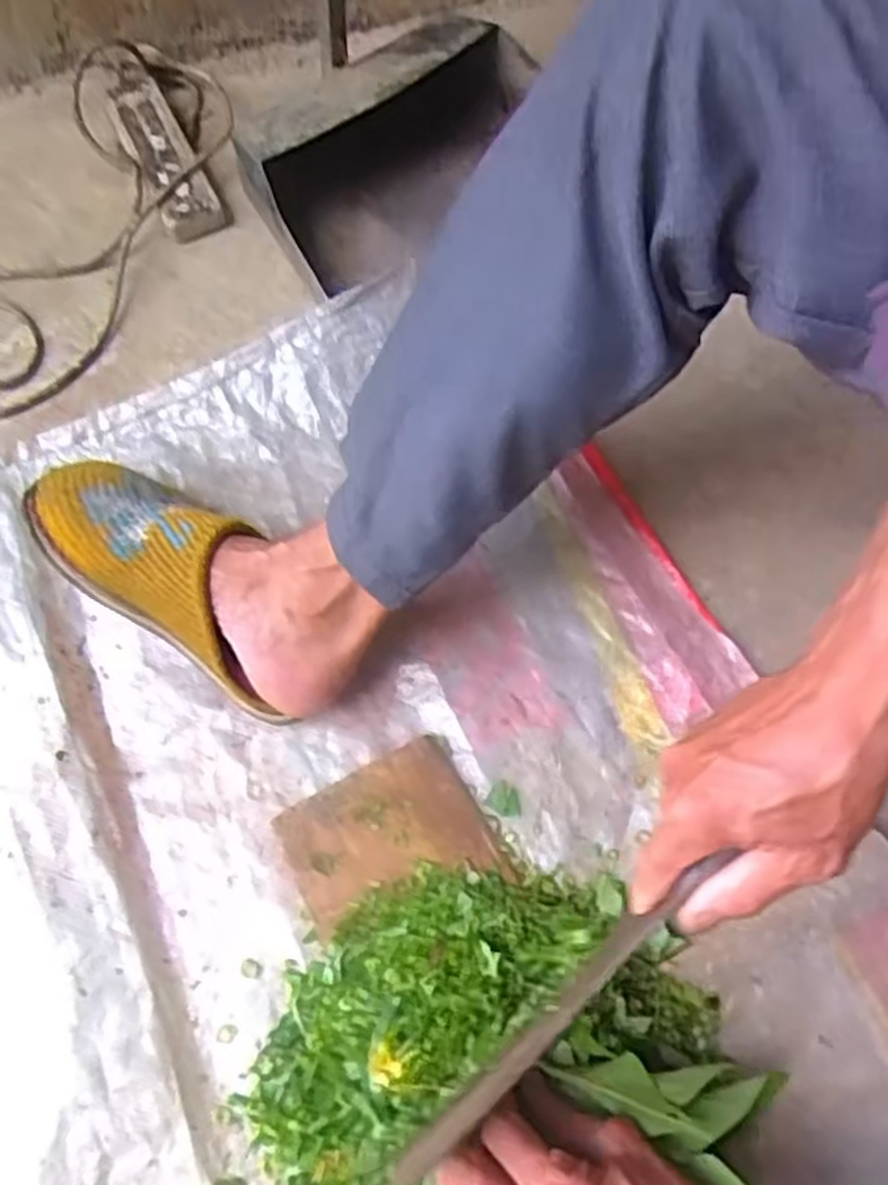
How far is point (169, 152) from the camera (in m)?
0.800
